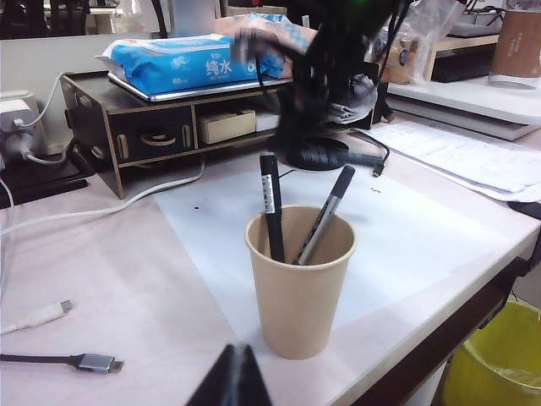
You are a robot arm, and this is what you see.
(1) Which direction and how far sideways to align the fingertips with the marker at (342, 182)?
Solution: Roughly 53 millimetres to the right for the marker at (342, 182).
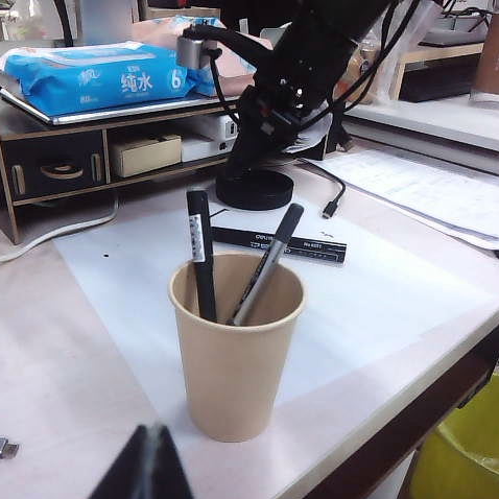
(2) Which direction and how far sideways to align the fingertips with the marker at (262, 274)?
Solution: Roughly 43 millimetres to the right for the marker at (262, 274).
